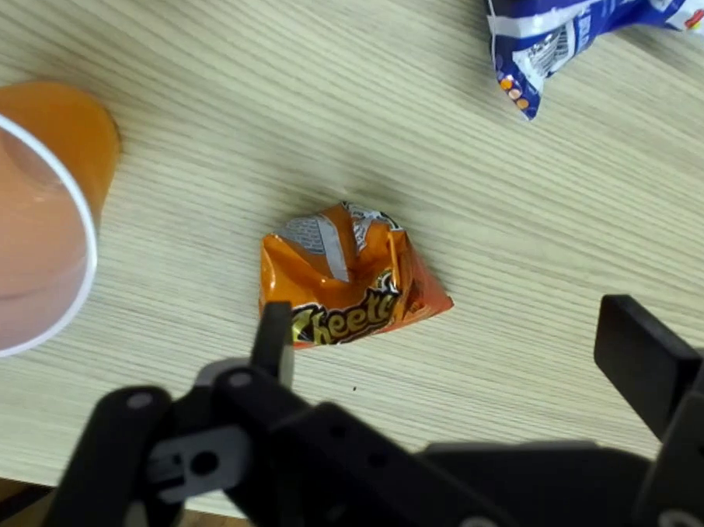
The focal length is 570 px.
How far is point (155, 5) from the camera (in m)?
0.26
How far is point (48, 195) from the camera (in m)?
0.26
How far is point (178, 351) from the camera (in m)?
0.34
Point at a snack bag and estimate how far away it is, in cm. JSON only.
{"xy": [364, 279], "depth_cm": 25.9}
